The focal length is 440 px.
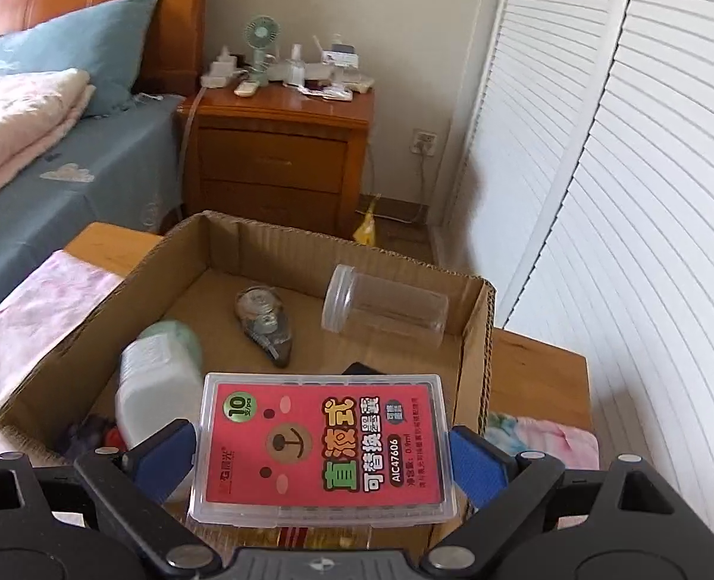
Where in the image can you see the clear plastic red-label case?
[322,448]

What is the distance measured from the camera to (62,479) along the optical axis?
2.79 inches

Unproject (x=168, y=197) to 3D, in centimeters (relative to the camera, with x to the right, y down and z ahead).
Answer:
(-48.6, -24.8, 106.5)

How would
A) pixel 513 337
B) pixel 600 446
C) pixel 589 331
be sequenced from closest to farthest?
1. pixel 513 337
2. pixel 600 446
3. pixel 589 331

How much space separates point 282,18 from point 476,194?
2.604ft

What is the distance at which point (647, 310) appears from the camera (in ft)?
1.35

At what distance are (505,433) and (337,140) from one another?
2.886ft

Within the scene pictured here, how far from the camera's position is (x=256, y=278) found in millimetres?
388

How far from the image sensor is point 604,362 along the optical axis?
0.48m

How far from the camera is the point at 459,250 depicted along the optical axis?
133.6 centimetres

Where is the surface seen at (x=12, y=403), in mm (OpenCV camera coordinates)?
(-191, 60, 185)

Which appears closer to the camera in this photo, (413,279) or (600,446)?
(413,279)

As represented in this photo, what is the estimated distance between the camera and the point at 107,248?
421mm

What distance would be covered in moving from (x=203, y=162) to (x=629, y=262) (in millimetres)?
999

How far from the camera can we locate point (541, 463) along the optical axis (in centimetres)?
8.5

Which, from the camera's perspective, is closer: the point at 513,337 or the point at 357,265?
the point at 357,265

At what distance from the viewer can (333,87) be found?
3.766 ft

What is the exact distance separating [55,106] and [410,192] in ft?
3.84

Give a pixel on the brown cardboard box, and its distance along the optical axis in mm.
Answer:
[480,335], 307 mm
